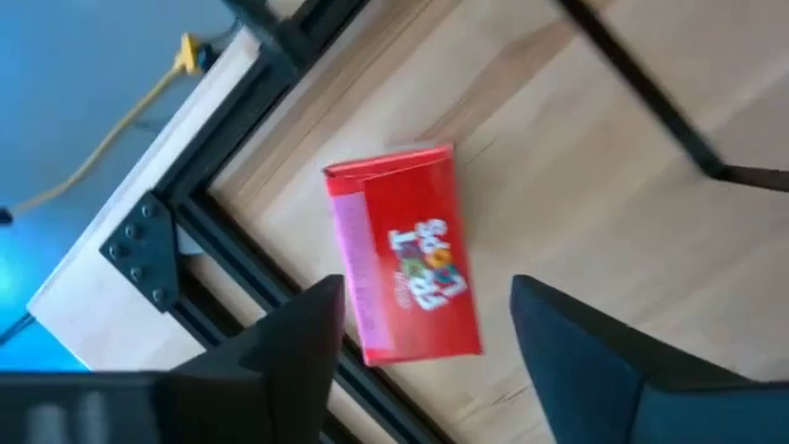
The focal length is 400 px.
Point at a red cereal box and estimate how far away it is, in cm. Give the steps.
Location: (404, 252)
Endpoints: (387, 154), (417, 359)
Size in pixels = sqrt((417 - 387)**2 + (359 - 154)**2) = 207 px
True size ~ 6.7 cm
Depth = focal length * true size / size in pixels = 400 * 6.7 / 207 = 12.9 cm
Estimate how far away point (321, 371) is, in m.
0.083
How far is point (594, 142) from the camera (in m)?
0.220
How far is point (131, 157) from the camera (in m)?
0.265
